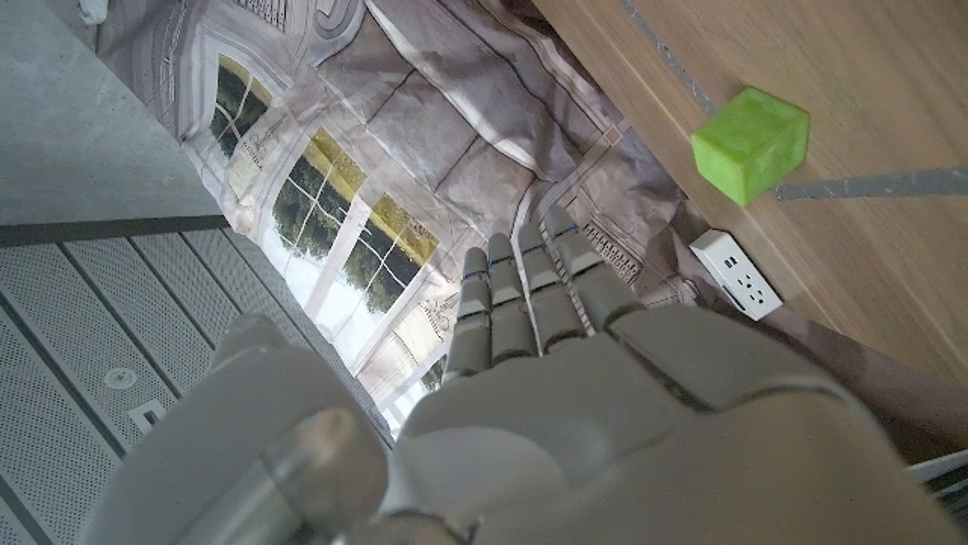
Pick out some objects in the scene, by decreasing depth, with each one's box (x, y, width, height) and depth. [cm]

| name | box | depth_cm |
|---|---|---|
| white power outlet | [690, 230, 92, 91] | 54.2 |
| green cube | [691, 88, 118, 118] | 25.9 |

